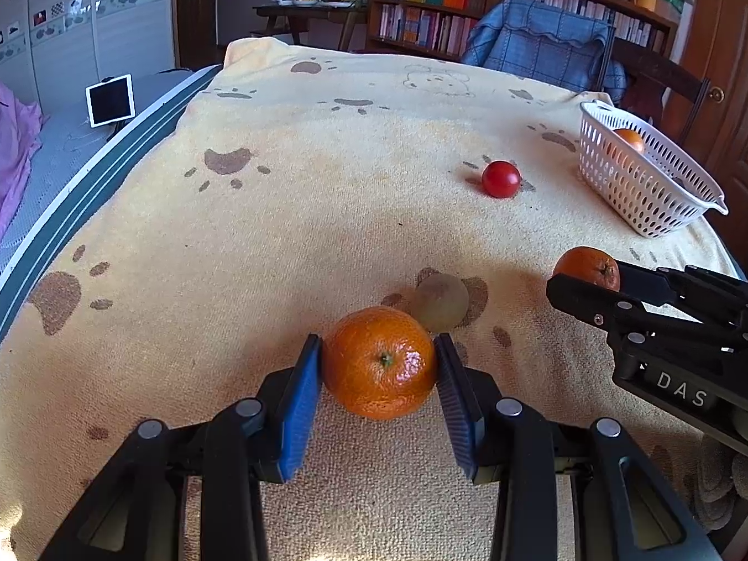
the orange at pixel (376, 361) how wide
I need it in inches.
Maybe 1.5 in.

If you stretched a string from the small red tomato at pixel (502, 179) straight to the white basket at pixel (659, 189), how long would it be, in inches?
Approximately 5.4 in.

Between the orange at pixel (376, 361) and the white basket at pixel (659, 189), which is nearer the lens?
The orange is closer.

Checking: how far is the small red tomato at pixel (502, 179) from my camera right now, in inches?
Maybe 9.5 in.

